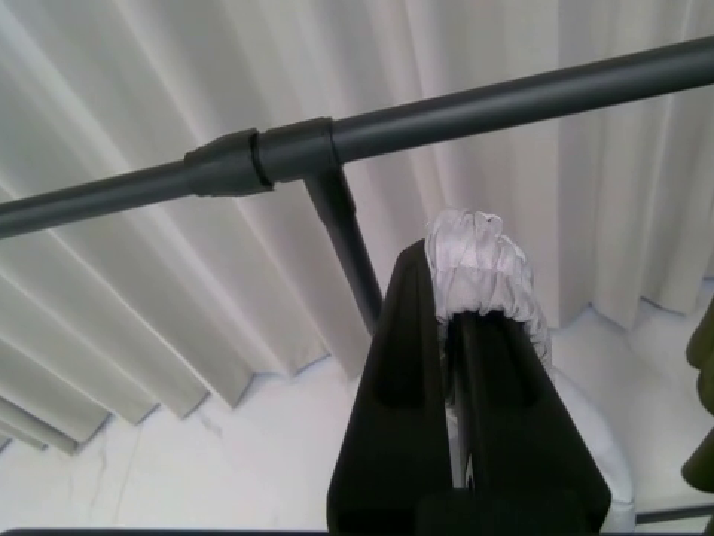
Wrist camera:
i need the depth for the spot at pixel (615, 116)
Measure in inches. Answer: Approximately 35.5in
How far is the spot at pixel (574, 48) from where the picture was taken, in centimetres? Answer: Approximately 80.5cm
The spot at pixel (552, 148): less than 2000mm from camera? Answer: Yep
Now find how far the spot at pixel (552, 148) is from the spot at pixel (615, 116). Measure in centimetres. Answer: Approximately 13.2cm
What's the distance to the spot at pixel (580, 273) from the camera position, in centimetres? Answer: Approximately 121.5cm
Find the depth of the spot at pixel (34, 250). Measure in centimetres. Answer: Approximately 105.9cm
